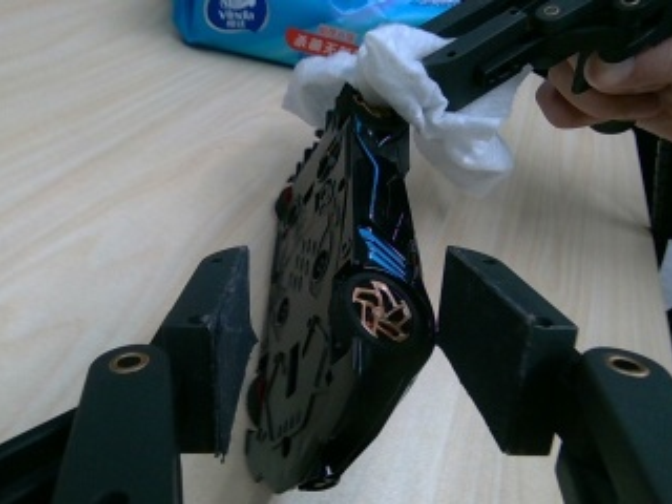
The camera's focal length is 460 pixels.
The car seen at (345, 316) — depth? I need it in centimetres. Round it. Maybe 8 cm.
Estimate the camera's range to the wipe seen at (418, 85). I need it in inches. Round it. It's 6 in away.
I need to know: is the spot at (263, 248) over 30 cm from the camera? No
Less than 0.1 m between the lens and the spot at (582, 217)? No
